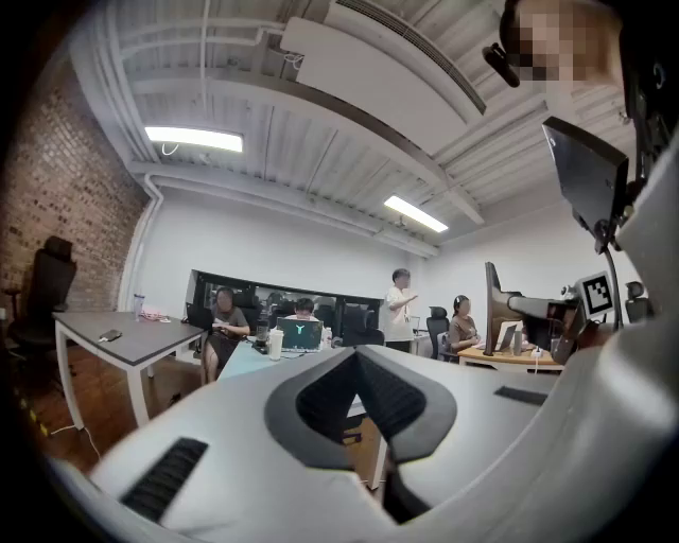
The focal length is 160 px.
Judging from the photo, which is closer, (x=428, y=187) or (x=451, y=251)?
(x=428, y=187)

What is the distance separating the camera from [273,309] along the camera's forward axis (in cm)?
229.0

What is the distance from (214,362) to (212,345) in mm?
166

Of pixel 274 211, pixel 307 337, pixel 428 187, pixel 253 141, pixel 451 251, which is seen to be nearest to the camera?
pixel 307 337

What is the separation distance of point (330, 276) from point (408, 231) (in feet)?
6.41

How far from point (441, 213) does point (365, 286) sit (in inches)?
78.84

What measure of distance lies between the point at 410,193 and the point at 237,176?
97.09 inches

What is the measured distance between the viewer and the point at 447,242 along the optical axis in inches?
118.36

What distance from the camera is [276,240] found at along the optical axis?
242.8 cm

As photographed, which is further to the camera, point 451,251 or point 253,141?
point 451,251

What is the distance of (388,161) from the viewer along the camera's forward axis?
172.8cm

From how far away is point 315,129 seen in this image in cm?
138.1

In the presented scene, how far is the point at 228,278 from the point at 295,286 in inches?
40.21

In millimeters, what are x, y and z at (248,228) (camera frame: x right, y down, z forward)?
(-1486, -633, 2243)

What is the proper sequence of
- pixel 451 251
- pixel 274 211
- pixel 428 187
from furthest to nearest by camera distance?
pixel 451 251 > pixel 274 211 > pixel 428 187

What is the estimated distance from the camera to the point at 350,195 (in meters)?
2.44

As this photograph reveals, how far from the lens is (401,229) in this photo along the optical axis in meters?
3.18

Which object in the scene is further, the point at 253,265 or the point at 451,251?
the point at 451,251

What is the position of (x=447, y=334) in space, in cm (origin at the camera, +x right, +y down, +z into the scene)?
(120.2, 76.8, 160.3)

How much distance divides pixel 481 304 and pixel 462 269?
2.444ft

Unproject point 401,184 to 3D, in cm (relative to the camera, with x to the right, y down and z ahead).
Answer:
(83.0, -123.1, 208.1)

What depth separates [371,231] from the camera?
8.664ft

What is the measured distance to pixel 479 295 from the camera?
229.6 centimetres
